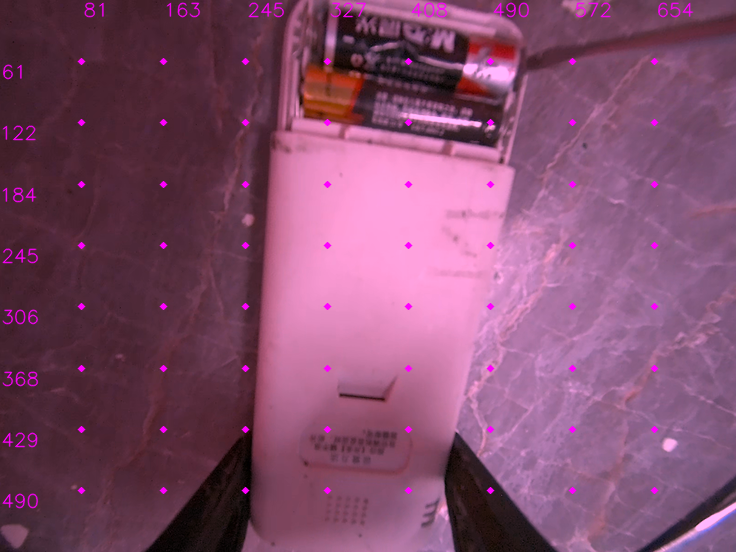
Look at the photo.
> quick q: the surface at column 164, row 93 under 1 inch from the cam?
no
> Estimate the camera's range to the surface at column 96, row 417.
3 inches
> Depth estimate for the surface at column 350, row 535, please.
3 inches
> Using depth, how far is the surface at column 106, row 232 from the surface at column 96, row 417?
2 inches
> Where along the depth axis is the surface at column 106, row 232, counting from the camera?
3 inches
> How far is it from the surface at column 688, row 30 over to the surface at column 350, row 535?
6 inches
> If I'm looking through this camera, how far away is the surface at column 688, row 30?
3 inches
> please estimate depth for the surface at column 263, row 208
3 inches
